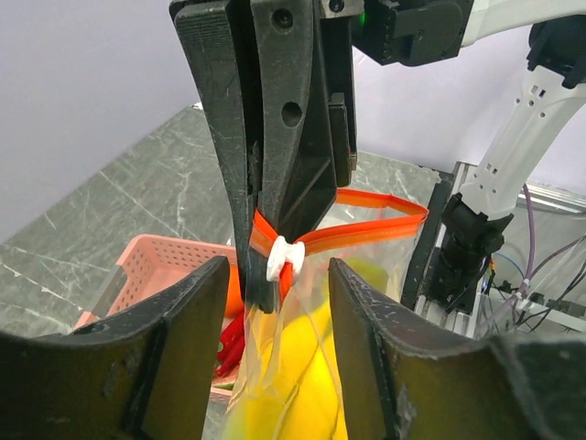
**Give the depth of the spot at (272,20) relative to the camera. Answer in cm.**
13 centimeters.

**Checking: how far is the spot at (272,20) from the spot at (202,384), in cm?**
12 centimeters.

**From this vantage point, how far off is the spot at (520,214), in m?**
0.76 meters.

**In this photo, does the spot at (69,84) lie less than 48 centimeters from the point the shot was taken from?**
No.

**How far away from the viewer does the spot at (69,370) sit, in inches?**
2 inches.

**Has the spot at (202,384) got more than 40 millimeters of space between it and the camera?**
Yes.

